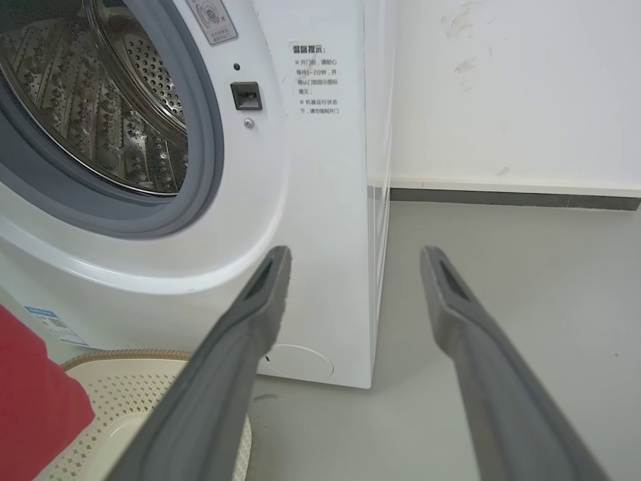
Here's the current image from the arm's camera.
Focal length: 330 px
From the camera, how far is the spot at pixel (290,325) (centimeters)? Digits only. 45.5
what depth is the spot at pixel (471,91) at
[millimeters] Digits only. 744
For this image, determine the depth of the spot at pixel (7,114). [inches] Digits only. 17.0
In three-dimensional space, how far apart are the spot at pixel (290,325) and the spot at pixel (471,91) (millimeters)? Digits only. 685
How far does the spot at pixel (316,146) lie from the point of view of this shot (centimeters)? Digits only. 27.1
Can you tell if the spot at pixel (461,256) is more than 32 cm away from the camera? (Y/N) Y
